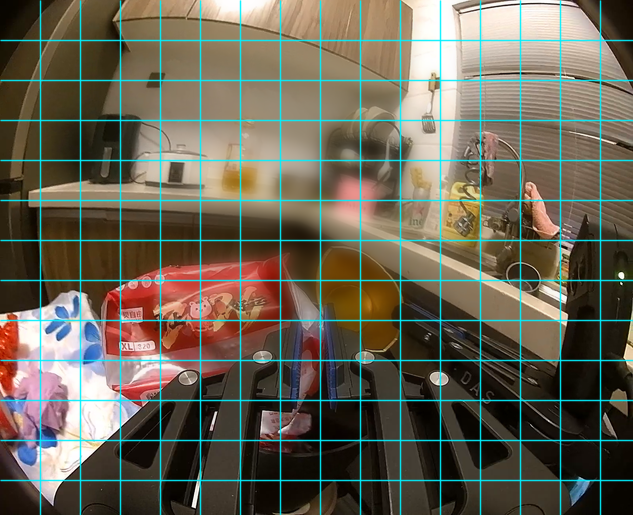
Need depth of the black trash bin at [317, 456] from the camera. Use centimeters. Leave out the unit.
10.9
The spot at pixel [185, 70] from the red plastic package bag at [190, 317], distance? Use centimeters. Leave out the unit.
134.7
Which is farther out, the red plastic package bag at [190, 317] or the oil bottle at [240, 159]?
oil bottle
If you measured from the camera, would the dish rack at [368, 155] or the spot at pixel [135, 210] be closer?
spot at pixel [135, 210]
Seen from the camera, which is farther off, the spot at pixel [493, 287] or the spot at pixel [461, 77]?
spot at pixel [461, 77]
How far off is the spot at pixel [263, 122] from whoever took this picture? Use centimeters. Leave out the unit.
113.5
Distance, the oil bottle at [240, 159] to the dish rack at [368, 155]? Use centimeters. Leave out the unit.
58.7
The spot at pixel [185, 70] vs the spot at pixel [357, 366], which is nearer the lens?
spot at pixel [357, 366]
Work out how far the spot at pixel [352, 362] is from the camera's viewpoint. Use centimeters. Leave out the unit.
7.7
